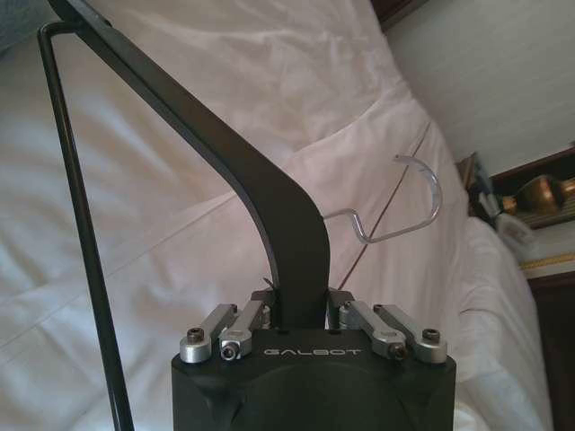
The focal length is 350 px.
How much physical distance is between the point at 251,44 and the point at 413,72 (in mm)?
2921

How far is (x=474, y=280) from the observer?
1.142 m

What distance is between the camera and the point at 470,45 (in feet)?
9.176

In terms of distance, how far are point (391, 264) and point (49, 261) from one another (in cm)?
47.1

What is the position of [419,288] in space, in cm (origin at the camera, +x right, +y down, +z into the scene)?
(23.6, 12.4, 60.7)

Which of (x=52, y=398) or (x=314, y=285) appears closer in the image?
(x=314, y=285)

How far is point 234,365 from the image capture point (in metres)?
0.114

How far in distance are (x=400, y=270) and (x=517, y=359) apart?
0.680 m

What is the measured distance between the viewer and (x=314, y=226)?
20.6 centimetres

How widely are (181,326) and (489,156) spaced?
3.409 metres

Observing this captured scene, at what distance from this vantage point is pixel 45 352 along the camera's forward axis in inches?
9.77

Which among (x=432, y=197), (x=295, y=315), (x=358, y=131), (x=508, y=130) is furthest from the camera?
(x=508, y=130)

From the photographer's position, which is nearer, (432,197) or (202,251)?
(202,251)

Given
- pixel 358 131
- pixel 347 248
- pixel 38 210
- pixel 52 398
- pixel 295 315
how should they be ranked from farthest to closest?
pixel 358 131 → pixel 347 248 → pixel 38 210 → pixel 52 398 → pixel 295 315

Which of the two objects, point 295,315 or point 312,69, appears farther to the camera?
point 312,69

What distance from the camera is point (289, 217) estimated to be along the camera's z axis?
0.202 m

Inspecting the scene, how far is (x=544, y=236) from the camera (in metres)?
1.934

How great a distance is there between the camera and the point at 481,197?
1736 millimetres

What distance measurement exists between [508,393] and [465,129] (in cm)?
271.9

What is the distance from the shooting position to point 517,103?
281.4 cm

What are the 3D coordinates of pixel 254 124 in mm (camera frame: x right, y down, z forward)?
(-43, -140, 527)

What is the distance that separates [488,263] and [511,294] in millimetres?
119

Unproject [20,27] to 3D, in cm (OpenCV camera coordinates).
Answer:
(-21.2, -15.3, 28.1)
